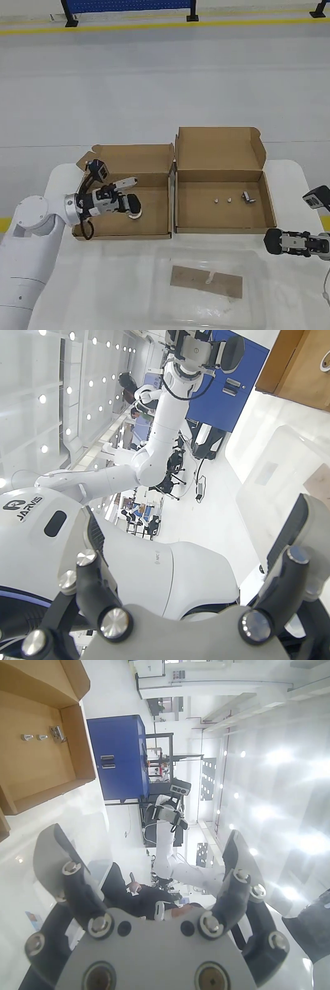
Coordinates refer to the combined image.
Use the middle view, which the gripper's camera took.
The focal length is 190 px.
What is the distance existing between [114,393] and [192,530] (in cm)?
555.0

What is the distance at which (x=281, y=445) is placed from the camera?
0.363m

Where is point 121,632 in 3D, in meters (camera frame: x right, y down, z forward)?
(-0.013, 0.042, 0.057)

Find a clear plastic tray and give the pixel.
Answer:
(280,432)

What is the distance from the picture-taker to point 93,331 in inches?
191.72

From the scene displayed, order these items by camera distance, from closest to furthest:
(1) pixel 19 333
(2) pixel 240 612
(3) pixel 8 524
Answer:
(2) pixel 240 612 < (3) pixel 8 524 < (1) pixel 19 333

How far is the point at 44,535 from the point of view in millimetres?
357

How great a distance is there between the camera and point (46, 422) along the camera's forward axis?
4503mm

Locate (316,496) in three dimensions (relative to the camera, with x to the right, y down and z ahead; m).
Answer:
(0.290, 0.002, 0.331)

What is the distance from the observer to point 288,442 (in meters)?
0.359

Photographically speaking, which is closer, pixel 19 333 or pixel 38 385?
pixel 19 333

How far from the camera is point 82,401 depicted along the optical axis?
17.896ft

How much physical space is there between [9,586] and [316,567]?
39.5cm

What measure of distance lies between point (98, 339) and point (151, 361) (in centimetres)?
174.9

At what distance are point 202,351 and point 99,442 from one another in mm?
6094

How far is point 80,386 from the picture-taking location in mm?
5082

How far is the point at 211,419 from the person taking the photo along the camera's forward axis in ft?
4.595

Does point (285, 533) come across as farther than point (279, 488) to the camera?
No
